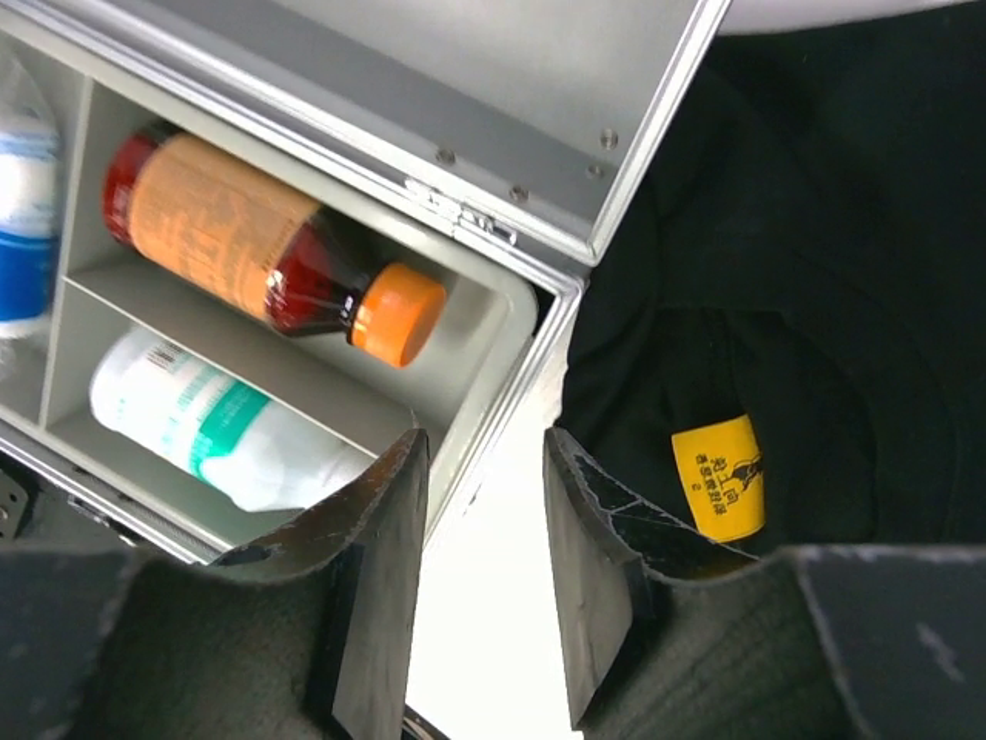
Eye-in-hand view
**Question:** What's the actual width across the yellow label at (720, 469)? Give it in centimetres.
**Answer:** 2.9

**Question:** Please, the length of the yellow label at (720, 469)? Give it in centimetres.
**Answer:** 4.4

